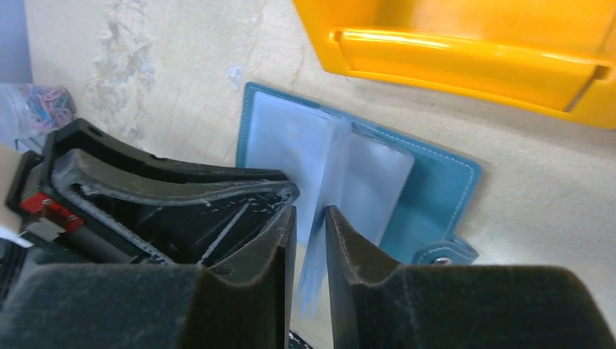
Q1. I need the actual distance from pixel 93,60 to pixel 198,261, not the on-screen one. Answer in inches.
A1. 11.1 in

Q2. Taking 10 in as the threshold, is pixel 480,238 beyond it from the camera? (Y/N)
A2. N

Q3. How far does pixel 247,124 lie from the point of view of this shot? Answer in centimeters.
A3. 23.4 cm

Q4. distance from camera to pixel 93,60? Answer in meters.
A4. 0.321 m

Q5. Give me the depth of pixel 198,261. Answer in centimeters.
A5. 16.5 cm

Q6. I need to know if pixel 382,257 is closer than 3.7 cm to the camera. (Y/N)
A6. N

